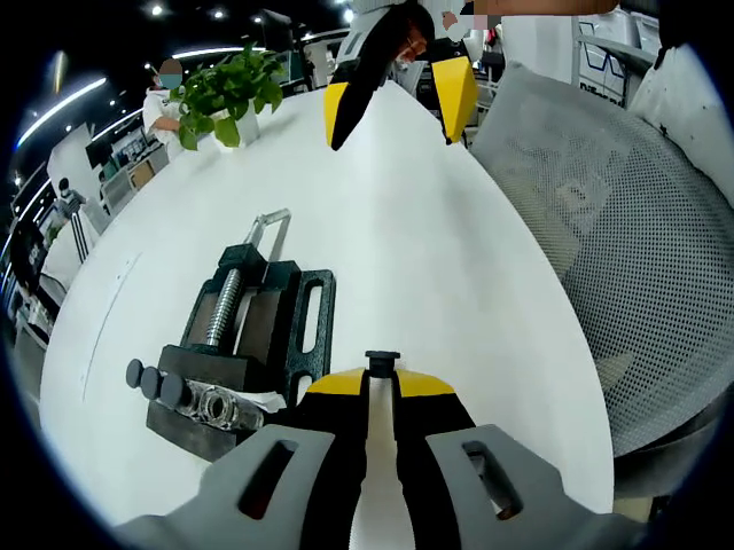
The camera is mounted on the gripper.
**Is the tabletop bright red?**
No, the tabletop is white.

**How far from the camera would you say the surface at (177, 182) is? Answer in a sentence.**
The camera depth at the surface at (177, 182) is 49.3 centimetres.

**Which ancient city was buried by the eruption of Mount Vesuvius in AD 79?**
Pompeii

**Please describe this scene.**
A gripper with yellow-tipped fingers reaches over a white table that holds a dark metal vise with small glass vials at its near end. A leafy plant and a second yellow and black gripper are farther along the table, and a grey mesh chair back is on the right. The background looks like a busy indoor workspace with ceiling lights and people.

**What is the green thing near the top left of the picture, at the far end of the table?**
It is a leafy potted plant.

